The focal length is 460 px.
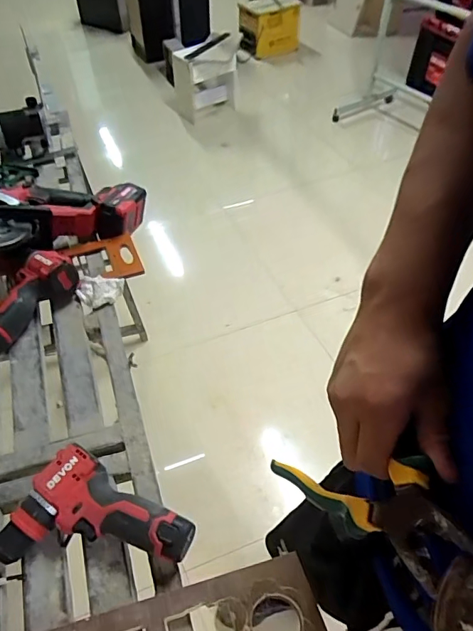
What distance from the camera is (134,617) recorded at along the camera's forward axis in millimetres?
418

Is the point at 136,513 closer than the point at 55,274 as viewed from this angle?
Yes

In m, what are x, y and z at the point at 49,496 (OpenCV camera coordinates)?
(-0.210, 0.203, 0.476)

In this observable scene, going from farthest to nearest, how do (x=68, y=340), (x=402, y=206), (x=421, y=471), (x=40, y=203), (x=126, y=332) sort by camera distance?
(x=126, y=332)
(x=40, y=203)
(x=68, y=340)
(x=402, y=206)
(x=421, y=471)

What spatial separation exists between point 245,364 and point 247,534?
632mm

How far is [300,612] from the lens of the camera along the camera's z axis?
1.397ft

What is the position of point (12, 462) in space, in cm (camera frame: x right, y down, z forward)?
(-29.2, 19.1, 55.5)

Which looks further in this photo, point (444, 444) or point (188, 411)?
point (188, 411)

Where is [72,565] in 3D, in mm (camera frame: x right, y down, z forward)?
(-182, 279, 463)

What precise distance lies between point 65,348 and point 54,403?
3.343 feet

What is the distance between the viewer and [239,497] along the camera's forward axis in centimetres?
139.2

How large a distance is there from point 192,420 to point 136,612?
3.751 feet

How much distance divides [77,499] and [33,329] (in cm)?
33.1

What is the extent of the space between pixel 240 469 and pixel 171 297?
781 millimetres

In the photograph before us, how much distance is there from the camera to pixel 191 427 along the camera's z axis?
1541 millimetres

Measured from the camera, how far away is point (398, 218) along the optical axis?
371 mm

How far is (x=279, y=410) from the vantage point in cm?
160.0

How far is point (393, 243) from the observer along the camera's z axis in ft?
1.19

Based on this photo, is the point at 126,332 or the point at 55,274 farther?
the point at 126,332

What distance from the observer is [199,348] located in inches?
69.44

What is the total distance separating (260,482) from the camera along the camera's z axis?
142.2cm

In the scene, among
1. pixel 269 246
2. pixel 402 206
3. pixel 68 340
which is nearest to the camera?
pixel 402 206

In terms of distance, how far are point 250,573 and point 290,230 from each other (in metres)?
1.84
